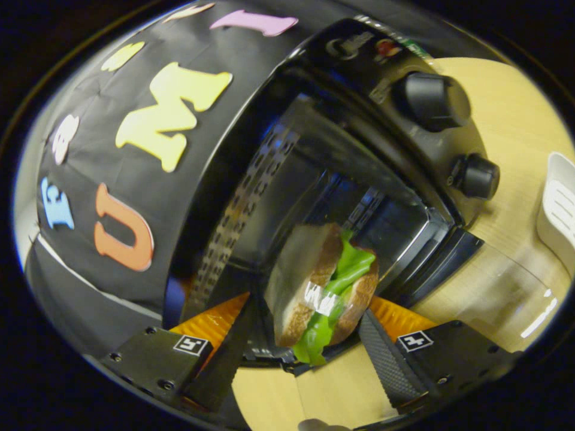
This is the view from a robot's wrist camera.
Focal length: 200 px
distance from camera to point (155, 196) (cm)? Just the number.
48.0

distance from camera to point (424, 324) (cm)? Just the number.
7.2

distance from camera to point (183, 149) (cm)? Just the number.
44.4

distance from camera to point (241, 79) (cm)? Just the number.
41.6

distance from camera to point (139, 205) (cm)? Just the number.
47.9

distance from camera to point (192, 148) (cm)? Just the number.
44.7

